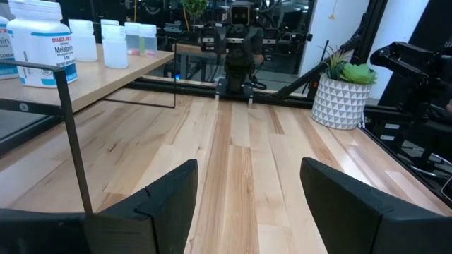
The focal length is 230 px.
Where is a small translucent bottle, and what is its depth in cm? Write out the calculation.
Location: (132, 27)
Edge pixels: (131, 54), (132, 22)
Size in pixels = sqrt((132 - 131)^2 + (54 - 22)^2) = 32 px
Actual size ≈ 5.9 cm
Depth = focal length * actual size / size in pixels = 230 * 5.9 / 32 = 42.4 cm
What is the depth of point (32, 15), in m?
0.219
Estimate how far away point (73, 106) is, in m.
0.219
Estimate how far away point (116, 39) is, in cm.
34.2
